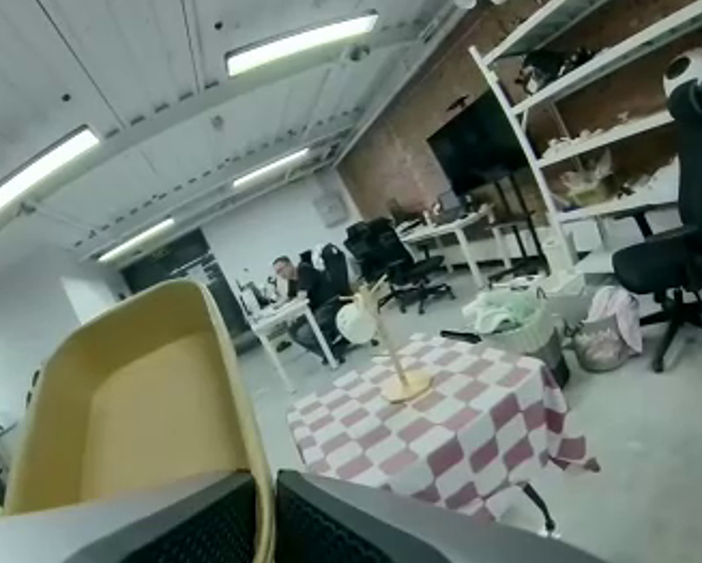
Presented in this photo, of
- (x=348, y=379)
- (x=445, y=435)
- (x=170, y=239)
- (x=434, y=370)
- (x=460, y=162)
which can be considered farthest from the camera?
(x=170, y=239)

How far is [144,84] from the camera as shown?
197.5cm

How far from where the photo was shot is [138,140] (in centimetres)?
226.8

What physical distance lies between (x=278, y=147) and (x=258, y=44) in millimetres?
2900

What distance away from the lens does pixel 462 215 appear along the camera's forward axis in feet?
12.160

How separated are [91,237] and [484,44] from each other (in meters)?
5.305

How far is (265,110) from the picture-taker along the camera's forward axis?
3.580m

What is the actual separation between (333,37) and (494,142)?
162.0 centimetres

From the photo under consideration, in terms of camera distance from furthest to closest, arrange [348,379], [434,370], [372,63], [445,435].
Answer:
[372,63]
[348,379]
[434,370]
[445,435]

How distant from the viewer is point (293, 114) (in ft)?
13.419

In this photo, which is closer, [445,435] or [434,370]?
[445,435]

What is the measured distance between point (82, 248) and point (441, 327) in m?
4.847

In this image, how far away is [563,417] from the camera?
747mm

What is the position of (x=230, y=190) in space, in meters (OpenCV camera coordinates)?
(-1.840, -1.481, 4.815)

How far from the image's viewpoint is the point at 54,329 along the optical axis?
2960mm

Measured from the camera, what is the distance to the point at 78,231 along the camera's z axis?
131.68 inches

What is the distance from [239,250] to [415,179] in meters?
2.977

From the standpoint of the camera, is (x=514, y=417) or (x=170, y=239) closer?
(x=514, y=417)

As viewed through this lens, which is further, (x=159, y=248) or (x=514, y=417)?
(x=159, y=248)

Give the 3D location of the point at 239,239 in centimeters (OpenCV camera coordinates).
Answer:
(-185.2, -73.7, 523.3)

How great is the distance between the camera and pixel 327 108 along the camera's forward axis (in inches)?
175.52

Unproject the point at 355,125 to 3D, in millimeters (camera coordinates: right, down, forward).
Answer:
(135, -2491, 5084)

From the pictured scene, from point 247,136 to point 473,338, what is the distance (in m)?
3.584
